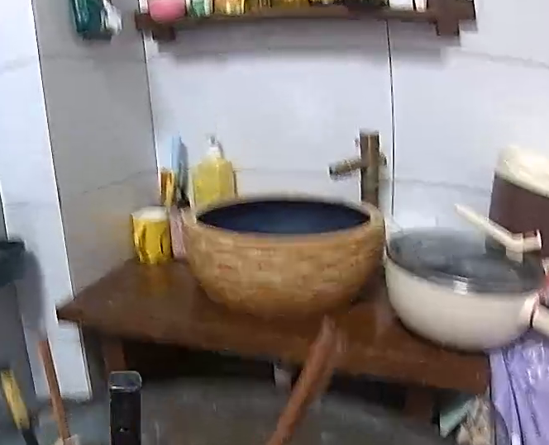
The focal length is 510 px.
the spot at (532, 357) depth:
709 mm.
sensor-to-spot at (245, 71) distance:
1183 mm.
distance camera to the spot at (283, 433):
265 mm.
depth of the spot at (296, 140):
1195 mm.
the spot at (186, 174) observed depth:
1262 mm.
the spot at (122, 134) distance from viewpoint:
1140 mm.
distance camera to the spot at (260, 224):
1106 mm.
